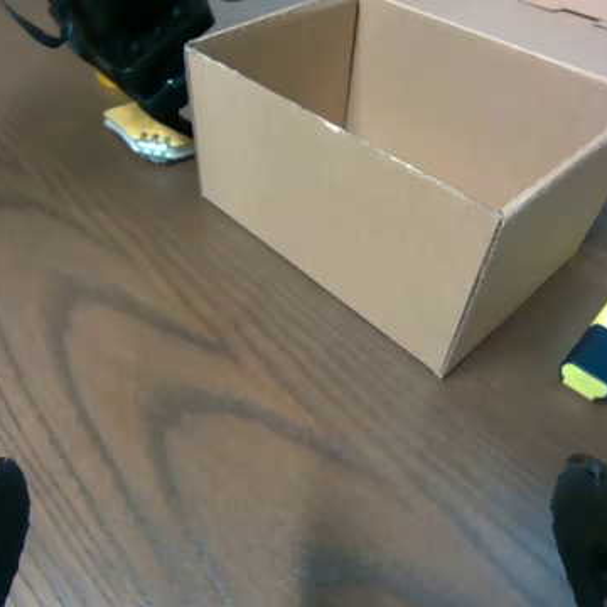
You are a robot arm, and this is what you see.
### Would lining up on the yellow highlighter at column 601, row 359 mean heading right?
Yes

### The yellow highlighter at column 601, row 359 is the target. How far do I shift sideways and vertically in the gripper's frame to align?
14.8 cm right, then 6.0 cm down

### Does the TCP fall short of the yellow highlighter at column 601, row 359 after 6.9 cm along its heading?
Yes

